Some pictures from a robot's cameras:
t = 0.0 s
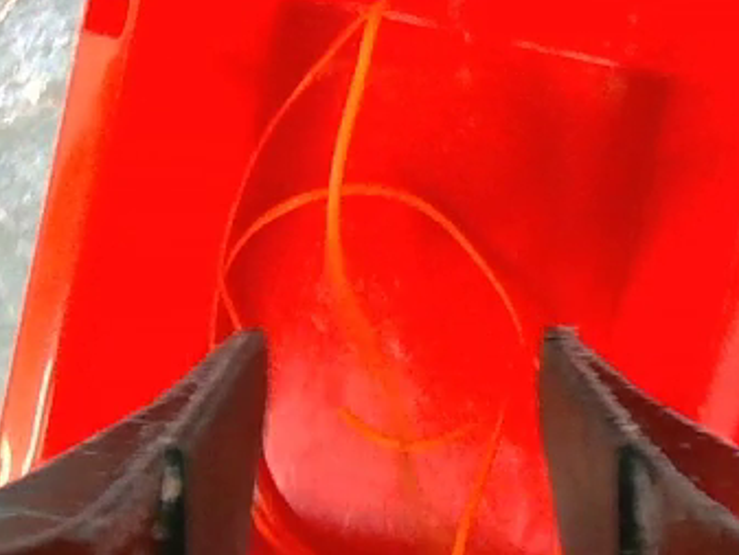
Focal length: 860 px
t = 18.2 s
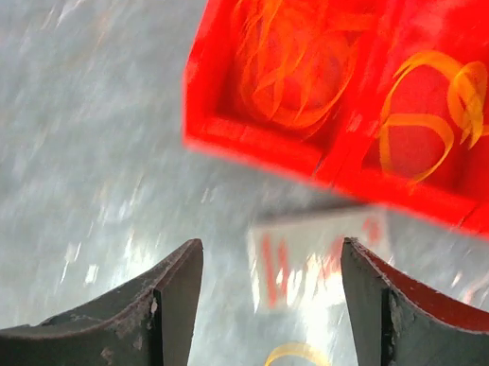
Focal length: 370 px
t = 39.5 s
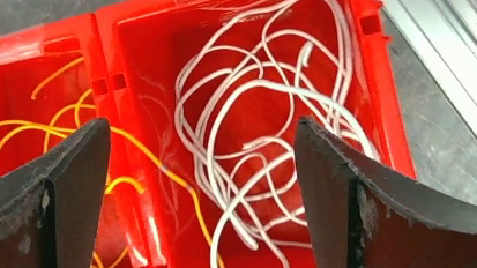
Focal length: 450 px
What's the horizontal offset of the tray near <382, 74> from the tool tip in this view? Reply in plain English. Approximately 7.4 centimetres to the right.
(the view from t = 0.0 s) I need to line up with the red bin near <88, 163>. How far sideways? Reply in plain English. 5.1 centimetres to the left to line up with the red bin near <88, 163>.
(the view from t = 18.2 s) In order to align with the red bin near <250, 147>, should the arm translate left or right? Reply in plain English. Left for the red bin near <250, 147>.
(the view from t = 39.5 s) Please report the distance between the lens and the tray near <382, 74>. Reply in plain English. Maybe 18.2 centimetres.
